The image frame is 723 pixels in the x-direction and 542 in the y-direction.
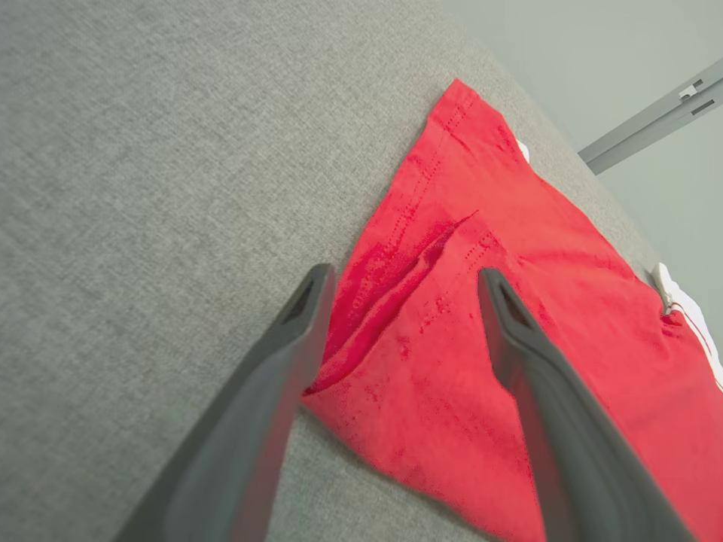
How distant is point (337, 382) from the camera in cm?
12.2

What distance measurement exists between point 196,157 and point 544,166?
245 mm

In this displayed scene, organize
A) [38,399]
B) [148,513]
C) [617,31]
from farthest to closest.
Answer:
[617,31] > [38,399] > [148,513]

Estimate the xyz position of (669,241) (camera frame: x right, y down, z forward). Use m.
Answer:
(0.629, -0.060, 0.687)

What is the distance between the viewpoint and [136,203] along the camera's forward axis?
0.11 meters

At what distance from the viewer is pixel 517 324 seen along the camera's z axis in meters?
0.08

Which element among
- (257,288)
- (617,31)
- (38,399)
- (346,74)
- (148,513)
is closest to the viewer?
(148,513)

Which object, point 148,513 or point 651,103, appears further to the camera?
point 651,103

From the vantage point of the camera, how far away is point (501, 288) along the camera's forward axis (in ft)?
0.31

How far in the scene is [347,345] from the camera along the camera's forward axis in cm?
12.8

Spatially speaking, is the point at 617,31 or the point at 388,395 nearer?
the point at 388,395

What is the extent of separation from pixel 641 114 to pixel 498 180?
57.6 centimetres

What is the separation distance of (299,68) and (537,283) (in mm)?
160

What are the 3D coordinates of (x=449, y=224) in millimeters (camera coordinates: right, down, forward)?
(43, -22, 174)

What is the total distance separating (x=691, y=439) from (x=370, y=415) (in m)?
0.26

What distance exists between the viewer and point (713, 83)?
1.642 ft

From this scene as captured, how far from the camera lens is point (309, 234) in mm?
133

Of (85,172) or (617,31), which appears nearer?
(85,172)

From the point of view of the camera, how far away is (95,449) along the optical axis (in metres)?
0.09

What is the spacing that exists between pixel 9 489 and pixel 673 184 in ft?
2.85

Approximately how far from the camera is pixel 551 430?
0.06m

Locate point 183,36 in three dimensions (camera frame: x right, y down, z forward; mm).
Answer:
(-64, -85, 134)

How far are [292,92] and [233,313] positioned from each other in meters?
0.09
